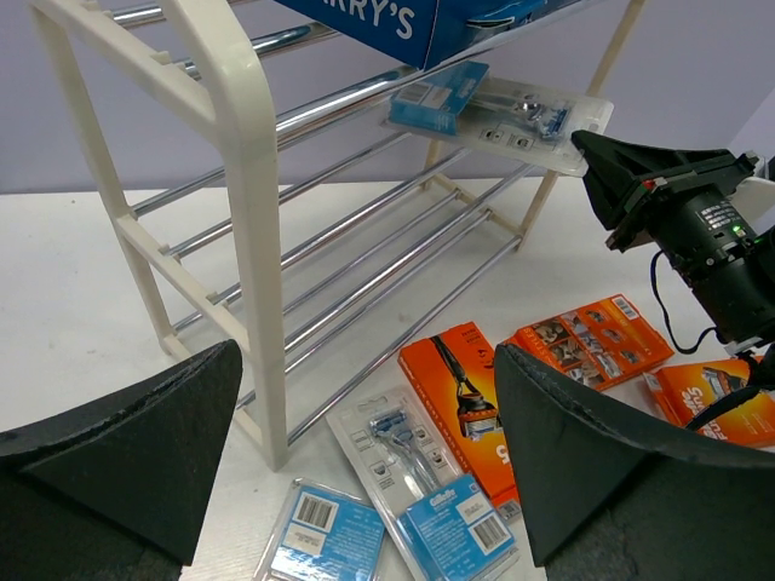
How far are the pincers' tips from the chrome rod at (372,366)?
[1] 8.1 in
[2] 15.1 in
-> [2]
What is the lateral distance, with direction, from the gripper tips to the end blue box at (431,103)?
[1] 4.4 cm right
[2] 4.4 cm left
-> [1]
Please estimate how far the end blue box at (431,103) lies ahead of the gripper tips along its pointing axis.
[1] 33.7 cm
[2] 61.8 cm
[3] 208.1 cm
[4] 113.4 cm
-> [1]
